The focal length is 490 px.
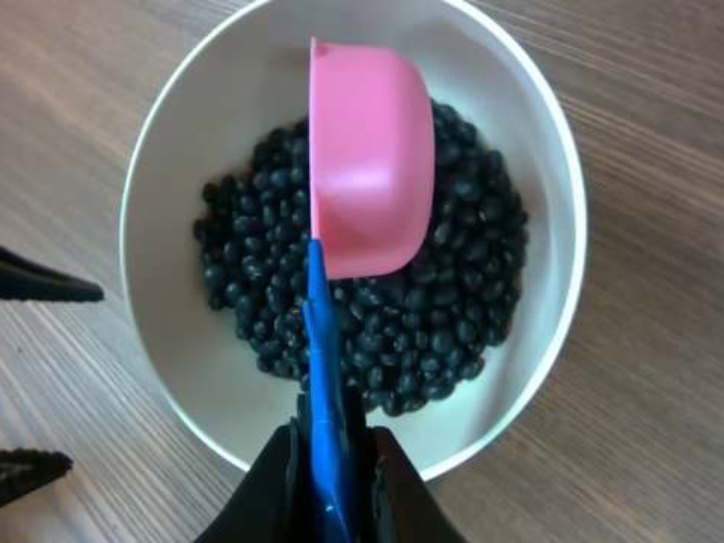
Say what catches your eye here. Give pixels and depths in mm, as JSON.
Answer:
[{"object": "scoop", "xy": [371, 159], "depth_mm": 129}, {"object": "bowl", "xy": [160, 347], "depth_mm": 191}]

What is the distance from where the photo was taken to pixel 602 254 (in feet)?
0.712

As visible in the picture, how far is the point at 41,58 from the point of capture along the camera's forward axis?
37.1 centimetres

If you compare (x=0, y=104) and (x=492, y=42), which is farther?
(x=0, y=104)

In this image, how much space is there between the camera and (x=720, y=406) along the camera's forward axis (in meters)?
0.201

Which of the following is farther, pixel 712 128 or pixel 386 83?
pixel 712 128

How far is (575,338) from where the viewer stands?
22.2 centimetres

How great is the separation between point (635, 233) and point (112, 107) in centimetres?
33.6

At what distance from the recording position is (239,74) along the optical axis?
0.192m

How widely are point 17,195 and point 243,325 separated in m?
0.299

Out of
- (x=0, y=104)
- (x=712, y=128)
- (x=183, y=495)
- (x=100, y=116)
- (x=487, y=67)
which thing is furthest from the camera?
(x=0, y=104)

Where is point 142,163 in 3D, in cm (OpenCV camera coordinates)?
(-8.9, -4.4, 19.3)

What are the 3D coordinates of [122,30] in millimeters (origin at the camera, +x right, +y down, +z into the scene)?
(-169, -170, 335)

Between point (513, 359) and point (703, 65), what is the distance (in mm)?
146

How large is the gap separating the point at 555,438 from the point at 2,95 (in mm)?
481

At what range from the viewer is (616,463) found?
21.5cm

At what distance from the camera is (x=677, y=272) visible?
206 millimetres

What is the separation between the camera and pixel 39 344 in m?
0.374
